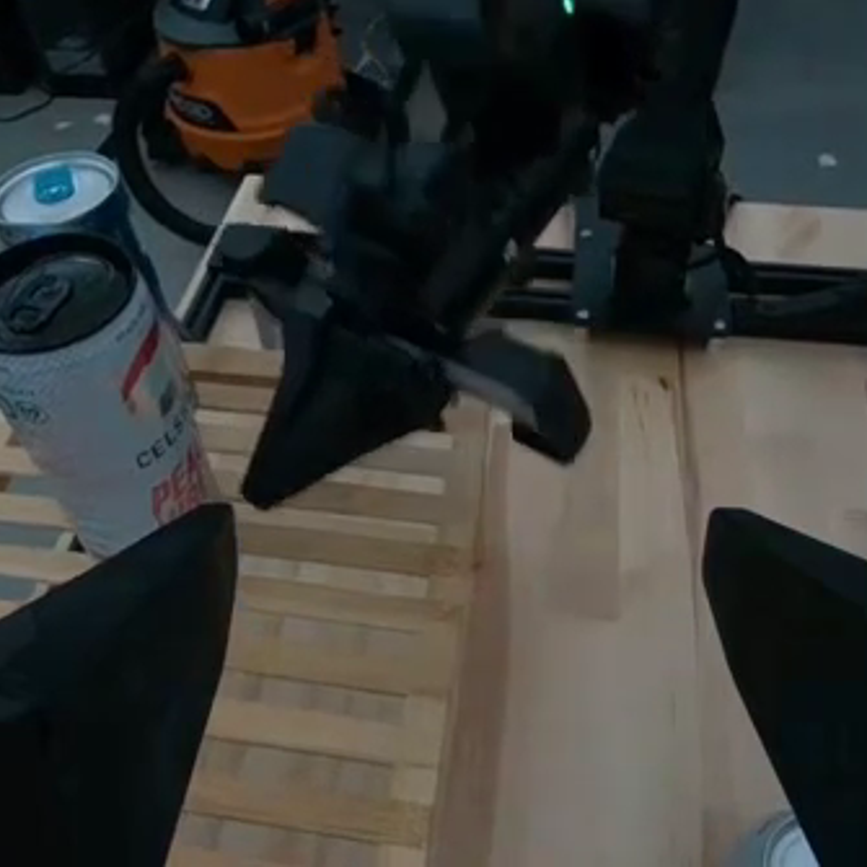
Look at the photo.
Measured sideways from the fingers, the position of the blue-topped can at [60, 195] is 14.8cm to the left.
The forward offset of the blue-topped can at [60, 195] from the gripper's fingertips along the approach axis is 23.5cm.
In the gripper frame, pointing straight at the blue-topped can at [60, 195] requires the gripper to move up.
